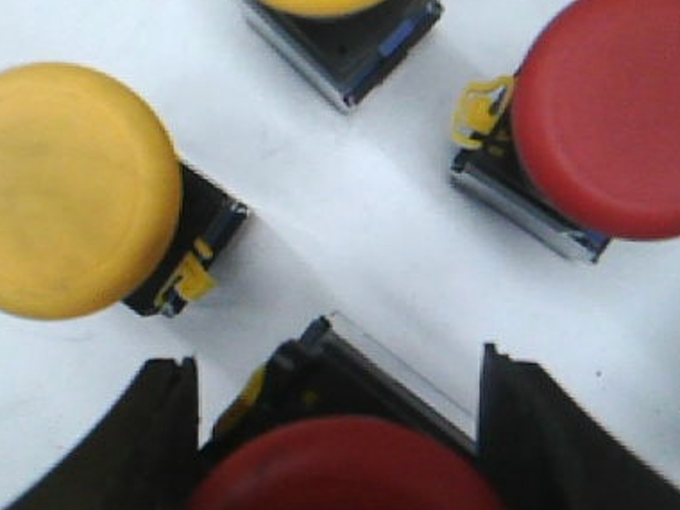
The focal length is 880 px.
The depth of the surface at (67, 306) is 12.9 centimetres.
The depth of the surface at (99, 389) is 20.3 centimetres.
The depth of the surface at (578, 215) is 12.9 centimetres.
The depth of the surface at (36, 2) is 20.5 centimetres.
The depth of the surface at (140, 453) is 9.6 centimetres.
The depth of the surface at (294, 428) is 10.2 centimetres.
